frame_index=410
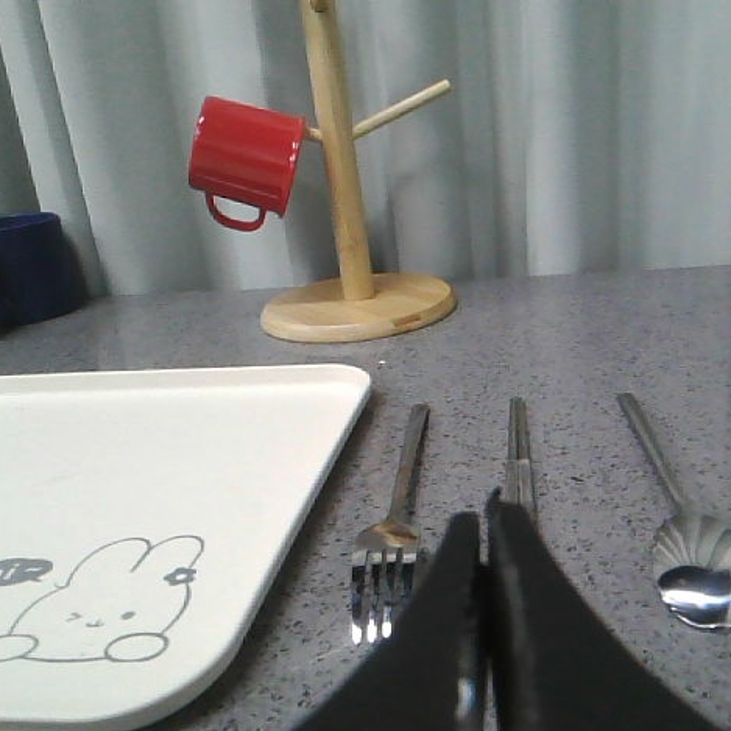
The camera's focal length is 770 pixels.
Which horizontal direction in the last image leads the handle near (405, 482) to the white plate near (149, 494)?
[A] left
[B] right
A
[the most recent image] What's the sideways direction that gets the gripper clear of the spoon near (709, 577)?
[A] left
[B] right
A
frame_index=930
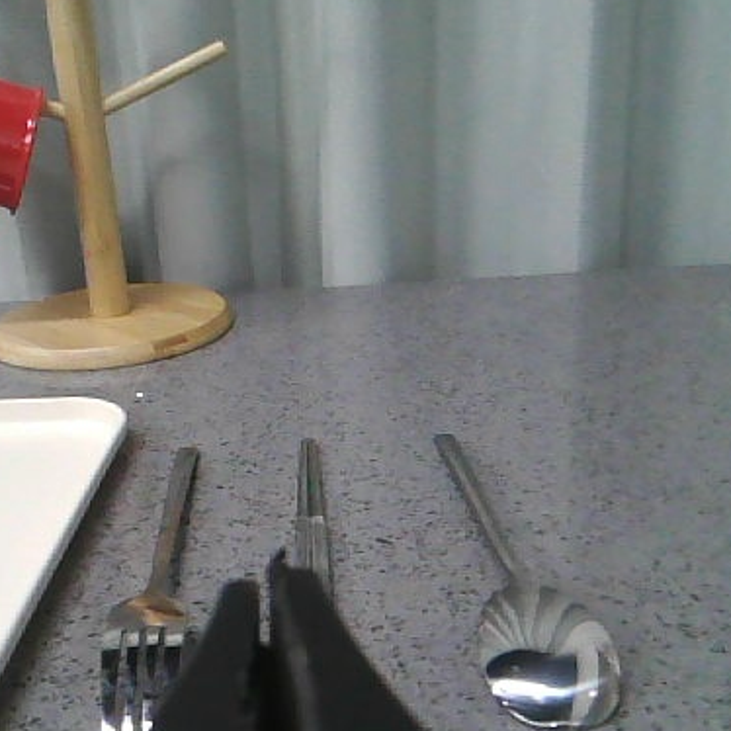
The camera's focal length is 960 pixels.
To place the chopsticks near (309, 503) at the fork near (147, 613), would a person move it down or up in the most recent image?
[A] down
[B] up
A
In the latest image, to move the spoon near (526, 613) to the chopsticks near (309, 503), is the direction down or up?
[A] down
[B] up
B
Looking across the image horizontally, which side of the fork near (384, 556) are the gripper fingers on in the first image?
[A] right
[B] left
A
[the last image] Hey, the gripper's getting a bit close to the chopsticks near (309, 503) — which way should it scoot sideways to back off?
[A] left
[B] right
A
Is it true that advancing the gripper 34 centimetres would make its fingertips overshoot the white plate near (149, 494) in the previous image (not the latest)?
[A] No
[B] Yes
B
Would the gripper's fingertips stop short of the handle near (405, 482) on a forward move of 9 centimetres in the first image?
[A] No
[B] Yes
B
